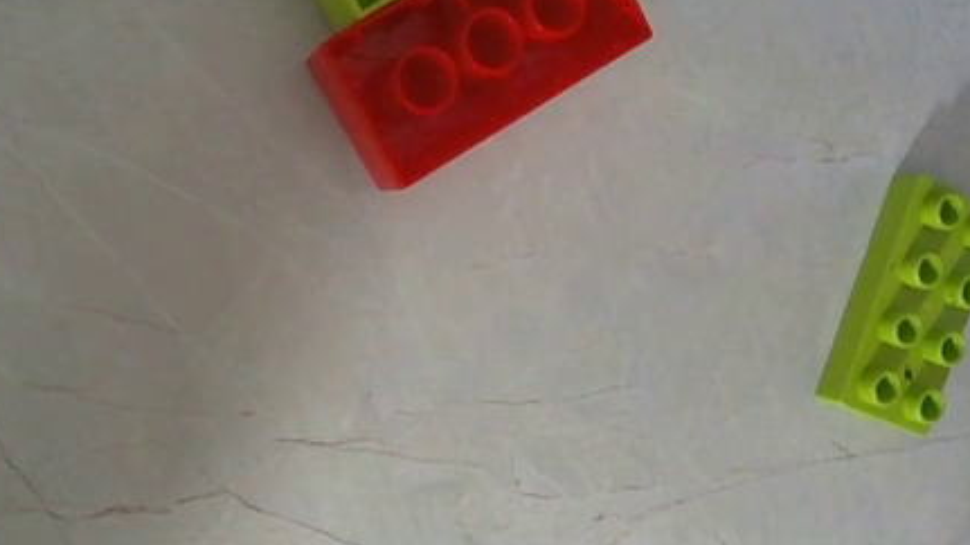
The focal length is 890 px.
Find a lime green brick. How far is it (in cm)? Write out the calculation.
Position in the image: (899, 347)
Edges: (874, 418), (956, 191)
Span in the image = sqrt((956 - 874)**2 + (418 - 191)**2) = 241 px
True span ~ 6.2 cm
Distance from the camera = focal length * true span / span in the image = 890 * 6.2 / 241 = 22.9 cm
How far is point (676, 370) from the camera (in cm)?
22.2
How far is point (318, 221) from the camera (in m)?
0.192
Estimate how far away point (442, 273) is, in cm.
20.1
